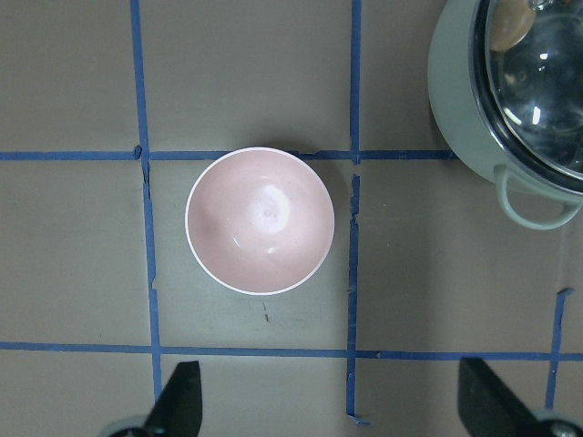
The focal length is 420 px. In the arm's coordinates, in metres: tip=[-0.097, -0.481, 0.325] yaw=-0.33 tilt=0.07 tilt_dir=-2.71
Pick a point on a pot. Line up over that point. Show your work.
Pot: pixel (505, 72)
Where the gripper would land: (320, 233)
Error right in the picture ≈ 0.178 m
Error up in the picture ≈ 0.159 m
Picture right, in the arm's axes = (cos(yaw), sin(yaw)) = (cos(-0.33), sin(-0.33)) = (0.946, -0.324)
Picture up, in the arm's axes = (-sin(yaw), cos(yaw)) = (0.324, 0.946)
Move = error right · picture right + error up · picture up = 0.178 · (0.946, -0.324) + 0.159 · (0.324, 0.946) = (0.220, 0.093) m
Goal = tip + move = (-0.097, -0.481) + (0.220, 0.093) = (0.123, -0.388) m
Length of the move = √(0.220² + 0.093²) = 0.239 m
Lined up already (within 0.02 m)? 0.239 ≥ 0.02, so no
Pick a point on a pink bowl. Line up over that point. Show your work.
Pink bowl: pixel (260, 214)
Where the gripper would land: (320, 233)
Error right in the picture ≈ -0.068 m
Error up in the picture ≈ 0.015 m
Picture right, in the arm's axes = (cos(yaw), sin(yaw)) = (cos(-0.33), sin(-0.33)) = (0.946, -0.324)
Picture up, in the arm's axes = (-sin(yaw), cos(yaw)) = (0.324, 0.946)
Move = error right · picture right + error up · picture up = -0.068 · (0.946, -0.324) + 0.015 · (0.324, 0.946) = (-0.059, 0.036) m
Goal = tip + move = (-0.097, -0.481) + (-0.059, 0.036) = (-0.156, -0.445) m
Length of the move = √((-0.059)² + 0.036²) = 0.069 m
Lined up already (within 0.02 m)? 0.069 ≥ 0.02, so no
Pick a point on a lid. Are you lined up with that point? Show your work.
Lid: pixel (533, 45)
Where the gripper would land: (320, 233)
Error right in the picture ≈ 0.204 m
Error up in the picture ≈ 0.183 m
Picture right, in the arm's axes = (cos(yaw), sin(yaw)) = (cos(-0.33), sin(-0.33)) = (0.946, -0.324)
Picture up, in the arm's axes = (-sin(yaw), cos(yaw)) = (0.324, 0.946)
Move = error right · picture right + error up · picture up = 0.204 · (0.946, -0.324) + 0.183 · (0.324, 0.946) = (0.252, 0.107) m
Goal = tip + move = (-0.097, -0.481) + (0.252, 0.107) = (0.155, -0.374) m
Length of the move = √(0.252² + 0.107²) = 0.274 m
Lined up (within 0.02 m)? 0.274 ≥ 0.02, so no
